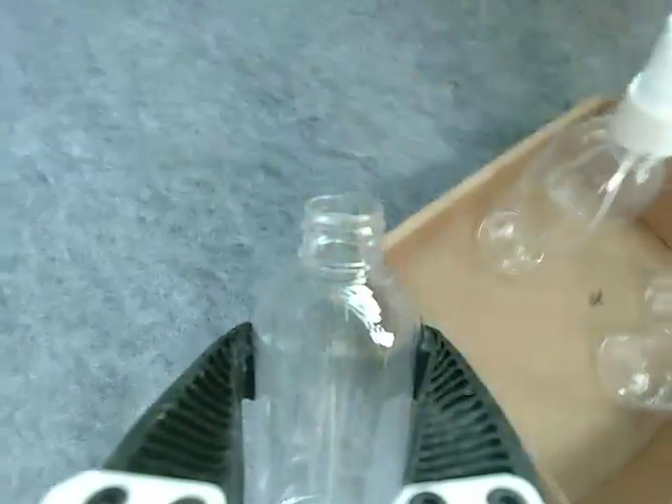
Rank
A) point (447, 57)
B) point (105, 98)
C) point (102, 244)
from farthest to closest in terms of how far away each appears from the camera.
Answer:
point (447, 57) → point (105, 98) → point (102, 244)

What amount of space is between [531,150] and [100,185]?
216 millimetres

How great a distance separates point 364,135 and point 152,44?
135 millimetres

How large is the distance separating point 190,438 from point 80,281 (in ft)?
0.563

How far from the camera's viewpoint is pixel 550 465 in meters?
0.218

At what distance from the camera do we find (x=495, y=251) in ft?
0.826

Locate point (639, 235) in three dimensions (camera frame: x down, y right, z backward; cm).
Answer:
(-0.9, 16.4, -26.5)

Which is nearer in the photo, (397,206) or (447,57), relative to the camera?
(397,206)

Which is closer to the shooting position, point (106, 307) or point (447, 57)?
point (106, 307)

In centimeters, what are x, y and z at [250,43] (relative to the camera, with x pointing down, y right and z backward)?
(-12.5, -5.7, -28.4)

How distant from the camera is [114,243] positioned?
0.765 feet

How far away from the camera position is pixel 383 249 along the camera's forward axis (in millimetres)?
200

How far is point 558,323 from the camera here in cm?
24.3

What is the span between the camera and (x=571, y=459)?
0.724 feet

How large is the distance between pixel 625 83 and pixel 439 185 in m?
0.151

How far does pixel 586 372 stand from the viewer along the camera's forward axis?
0.773ft

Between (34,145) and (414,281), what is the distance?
209mm

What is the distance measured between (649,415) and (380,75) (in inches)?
9.15

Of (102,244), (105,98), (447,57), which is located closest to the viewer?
(102,244)

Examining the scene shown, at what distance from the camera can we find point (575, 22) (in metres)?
0.319

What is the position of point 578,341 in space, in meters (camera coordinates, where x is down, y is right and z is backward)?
(0.045, 0.117, -0.241)

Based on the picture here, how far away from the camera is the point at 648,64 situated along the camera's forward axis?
0.446ft

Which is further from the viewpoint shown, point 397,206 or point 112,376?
point 397,206
